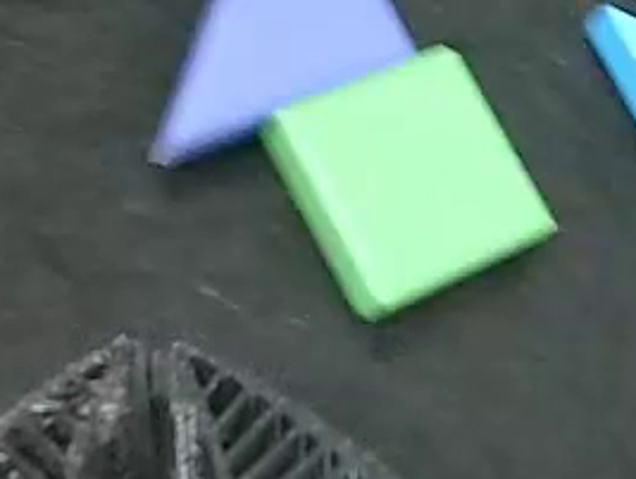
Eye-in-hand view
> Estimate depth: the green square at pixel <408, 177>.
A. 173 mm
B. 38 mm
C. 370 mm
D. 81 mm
A
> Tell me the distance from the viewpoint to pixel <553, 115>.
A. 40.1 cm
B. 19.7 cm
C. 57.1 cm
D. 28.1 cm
B
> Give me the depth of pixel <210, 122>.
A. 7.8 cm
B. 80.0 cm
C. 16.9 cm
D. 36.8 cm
C
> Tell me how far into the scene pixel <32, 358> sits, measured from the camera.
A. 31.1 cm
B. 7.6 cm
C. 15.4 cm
C
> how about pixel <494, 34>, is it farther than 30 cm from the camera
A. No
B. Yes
A
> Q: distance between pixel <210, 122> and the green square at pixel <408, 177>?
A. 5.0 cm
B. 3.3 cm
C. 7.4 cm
B
